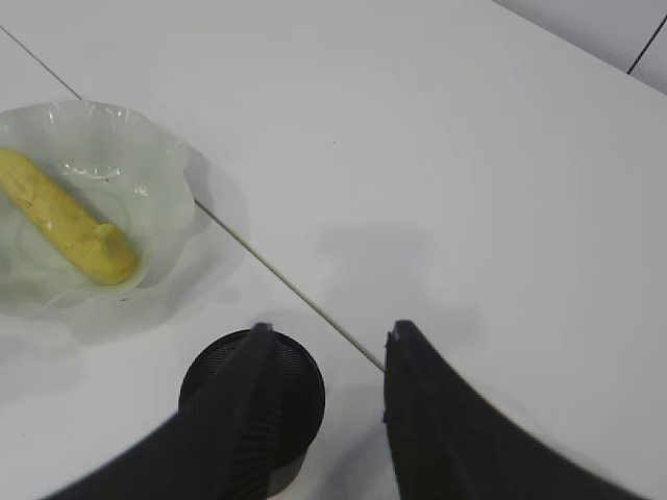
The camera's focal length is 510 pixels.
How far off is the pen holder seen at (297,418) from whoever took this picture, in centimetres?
28.5 centimetres.

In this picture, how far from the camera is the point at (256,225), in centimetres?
47.5 centimetres.

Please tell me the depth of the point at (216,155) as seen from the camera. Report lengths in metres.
0.523 metres.

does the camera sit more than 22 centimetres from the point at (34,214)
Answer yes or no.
Yes.

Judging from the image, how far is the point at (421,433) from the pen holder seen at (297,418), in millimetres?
216 millimetres.

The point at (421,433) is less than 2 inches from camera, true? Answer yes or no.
No.

